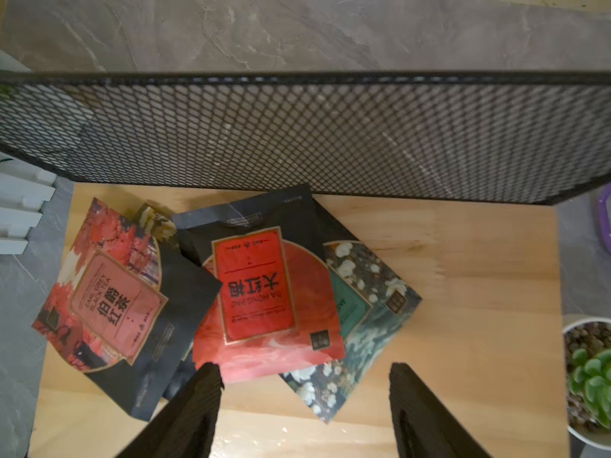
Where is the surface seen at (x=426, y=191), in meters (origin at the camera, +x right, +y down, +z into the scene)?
(0.066, -0.019, 0.141)

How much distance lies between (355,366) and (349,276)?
4.5cm

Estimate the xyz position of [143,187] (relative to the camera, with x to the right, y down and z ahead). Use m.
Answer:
(-0.100, -0.024, 0.157)

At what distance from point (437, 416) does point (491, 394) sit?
3.81 inches

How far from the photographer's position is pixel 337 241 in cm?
14.7

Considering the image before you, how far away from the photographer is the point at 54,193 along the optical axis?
1.119ft

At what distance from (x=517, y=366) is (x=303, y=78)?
0.165 meters

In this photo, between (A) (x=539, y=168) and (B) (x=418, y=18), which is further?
(B) (x=418, y=18)

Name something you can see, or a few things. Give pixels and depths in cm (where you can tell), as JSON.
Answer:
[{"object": "tea bags", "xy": [259, 294], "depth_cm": 13.6}, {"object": "shelf", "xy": [322, 131]}]

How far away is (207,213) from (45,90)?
7.7cm

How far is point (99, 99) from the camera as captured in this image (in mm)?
88

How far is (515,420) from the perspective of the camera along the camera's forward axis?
5.22 inches

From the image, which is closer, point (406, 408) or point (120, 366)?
point (406, 408)

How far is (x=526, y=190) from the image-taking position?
0.133m

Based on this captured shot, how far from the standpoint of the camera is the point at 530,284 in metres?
0.140

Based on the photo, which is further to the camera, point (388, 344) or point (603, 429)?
point (603, 429)

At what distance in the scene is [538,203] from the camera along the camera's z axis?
14.6 cm

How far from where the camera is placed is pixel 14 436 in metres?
0.307
